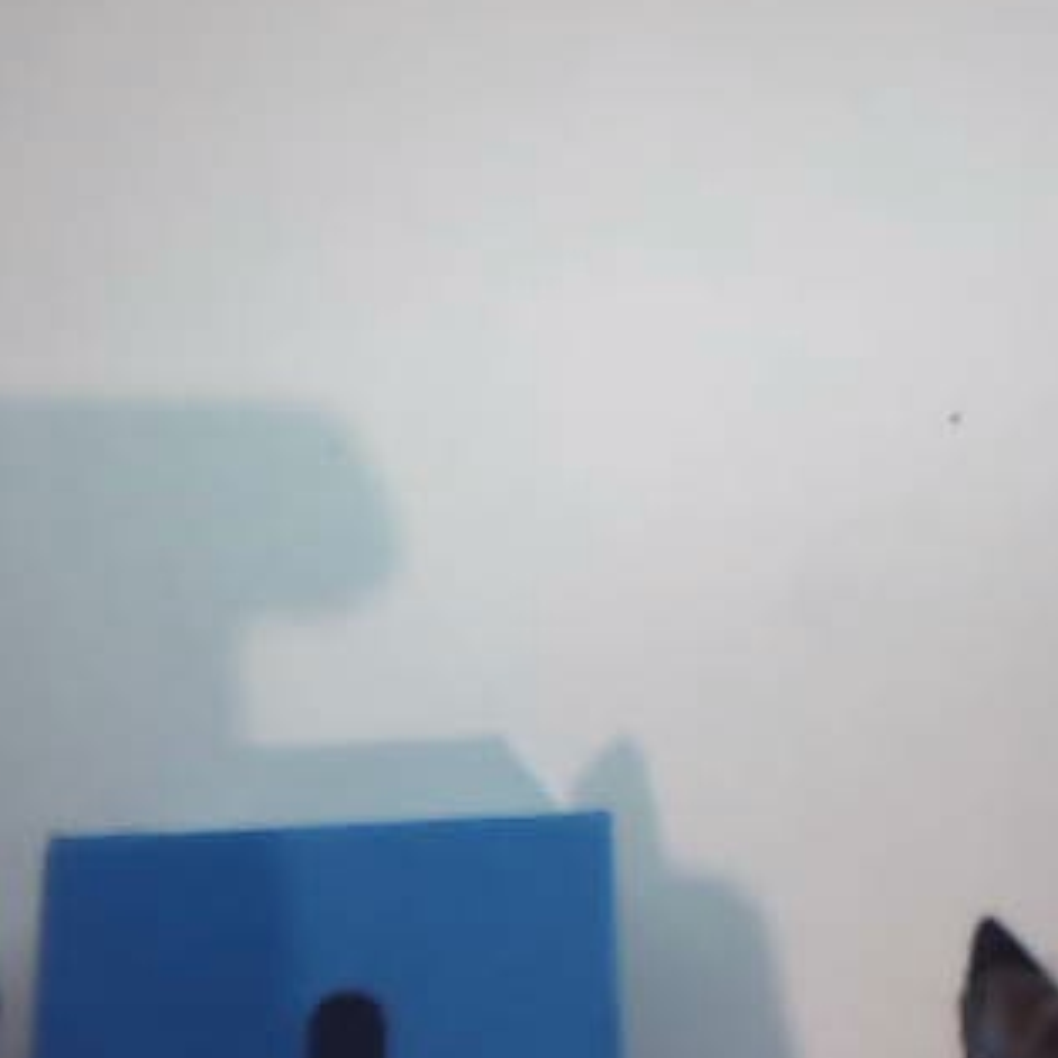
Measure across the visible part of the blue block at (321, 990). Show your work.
True span ≈ 4.8 cm
Edge pixels: (38, 990), (614, 990)
Apparent span = 614 − 38 = 576 px
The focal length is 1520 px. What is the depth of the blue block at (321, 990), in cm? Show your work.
Depth = focal length × true span ÷ apparent span = 1520 × 4.8 ÷ 576 = 12.7 cm
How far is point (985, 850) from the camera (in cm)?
18.6
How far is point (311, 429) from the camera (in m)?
0.196
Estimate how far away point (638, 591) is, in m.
0.193
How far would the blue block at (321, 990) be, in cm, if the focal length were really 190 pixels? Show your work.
Depth = focal length × true span ÷ apparent span = 190 × 4.8 ÷ 576 = 1.6 cm
